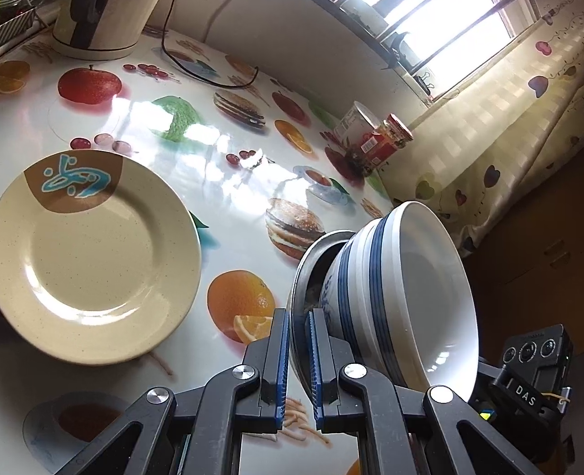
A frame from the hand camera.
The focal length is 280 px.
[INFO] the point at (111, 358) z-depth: 4.4 in
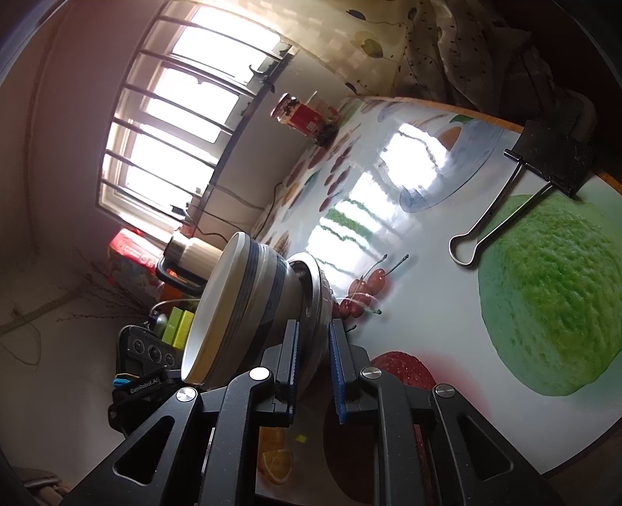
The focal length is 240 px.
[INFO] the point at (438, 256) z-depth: 4.5 in
